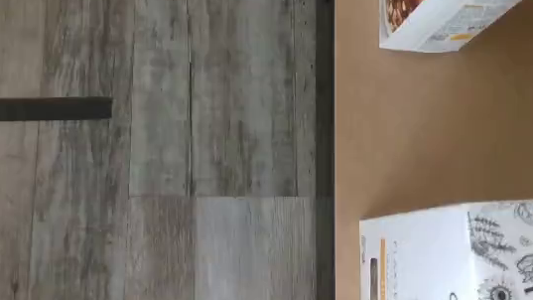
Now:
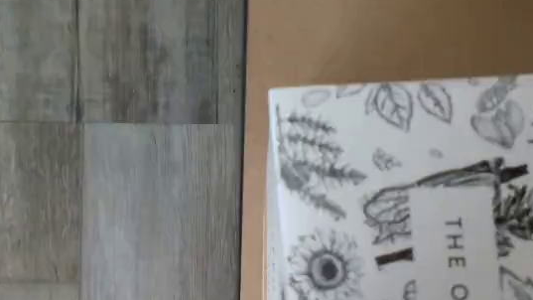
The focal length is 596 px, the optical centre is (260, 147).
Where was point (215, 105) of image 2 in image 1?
[295, 182]
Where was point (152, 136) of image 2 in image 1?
[248, 207]
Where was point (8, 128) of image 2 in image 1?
[139, 201]
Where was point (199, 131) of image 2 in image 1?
[284, 202]
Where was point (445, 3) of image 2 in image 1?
[473, 111]
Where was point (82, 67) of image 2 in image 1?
[195, 153]
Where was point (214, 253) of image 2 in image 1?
[297, 298]
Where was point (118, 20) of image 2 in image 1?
[221, 118]
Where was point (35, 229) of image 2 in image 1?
[158, 280]
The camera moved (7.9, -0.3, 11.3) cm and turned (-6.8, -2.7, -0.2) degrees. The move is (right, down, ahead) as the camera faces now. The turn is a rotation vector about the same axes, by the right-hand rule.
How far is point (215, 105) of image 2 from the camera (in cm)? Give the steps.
Match in image 1: (295, 182)
Lens distortion: small
Corrected for the turn = (295, 182) rotated by (6.8, 2.7, 0.2) degrees = (323, 111)
Shift in x = 323 - 215 = 108 px
Pixels from centre = 323 - 260 = 63 px
Depth = (focal length × move right - pixels from centre × move ahead) / shift = (596 × 7.9 - 63 × 11.3) / 108 = (4708.4 - 711.9) / 108 = 3996.5 / 108 = 37.0 cm
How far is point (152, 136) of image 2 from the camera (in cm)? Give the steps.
Match in image 1: (248, 207)
Lens distortion: small
Corrected for the turn = (248, 207) rotated by (6.8, 2.7, 0.2) degrees = (276, 136)
Shift in x = 276 - 152 = 124 px
Pixels from centre = 276 - 260 = 16 px
Depth = (focal length × move right - pixels from centre × move ahead) / shift = (596 × 7.9 - 16 × 11.3) / 124 = (4708.4 - 180.8) / 124 = 4527.6 / 124 = 36.5 cm
